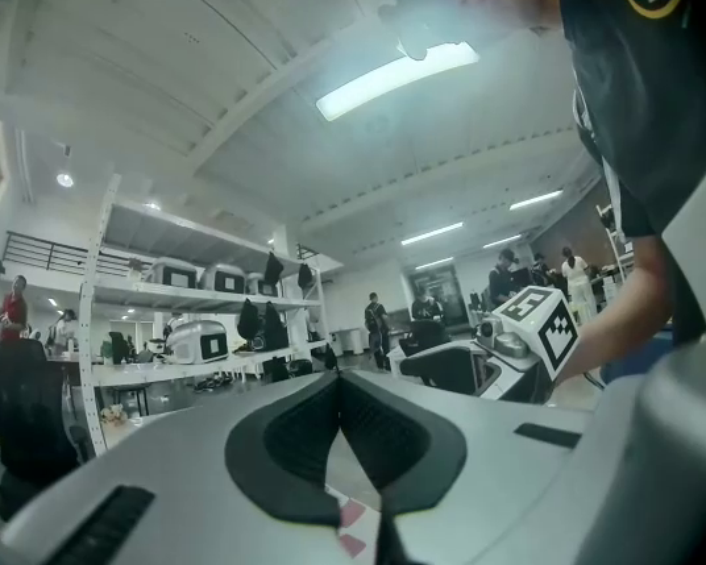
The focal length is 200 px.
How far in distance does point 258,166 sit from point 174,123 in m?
0.945

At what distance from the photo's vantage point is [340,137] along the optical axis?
1.726 meters

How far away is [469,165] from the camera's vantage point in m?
2.277

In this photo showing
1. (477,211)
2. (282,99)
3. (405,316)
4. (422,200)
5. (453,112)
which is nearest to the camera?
(282,99)

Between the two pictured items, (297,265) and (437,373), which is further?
(297,265)

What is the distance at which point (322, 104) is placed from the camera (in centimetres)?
106.2

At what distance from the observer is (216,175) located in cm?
170.6

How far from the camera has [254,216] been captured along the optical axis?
227.9cm

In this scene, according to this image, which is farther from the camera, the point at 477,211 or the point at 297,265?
the point at 477,211

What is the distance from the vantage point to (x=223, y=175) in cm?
175.4

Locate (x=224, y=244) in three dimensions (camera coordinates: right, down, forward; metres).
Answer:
(-0.935, -0.281, 1.262)

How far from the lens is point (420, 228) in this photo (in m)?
4.207

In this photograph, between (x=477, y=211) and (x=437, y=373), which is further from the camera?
(x=477, y=211)

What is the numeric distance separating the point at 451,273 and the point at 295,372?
5639 millimetres

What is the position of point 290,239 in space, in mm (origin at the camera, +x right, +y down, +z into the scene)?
(-885, -623, 2692)

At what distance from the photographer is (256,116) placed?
4.136 ft

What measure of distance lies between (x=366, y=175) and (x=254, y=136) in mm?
1421

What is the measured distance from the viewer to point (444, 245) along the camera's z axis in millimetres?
5491

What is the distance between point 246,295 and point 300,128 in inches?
61.98

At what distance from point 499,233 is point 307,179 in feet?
18.864

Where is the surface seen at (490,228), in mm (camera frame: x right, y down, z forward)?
(3830, -1464, 4889)

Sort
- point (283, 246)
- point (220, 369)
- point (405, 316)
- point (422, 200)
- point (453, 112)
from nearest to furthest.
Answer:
point (220, 369) → point (453, 112) → point (283, 246) → point (422, 200) → point (405, 316)

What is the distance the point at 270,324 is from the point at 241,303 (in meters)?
0.266
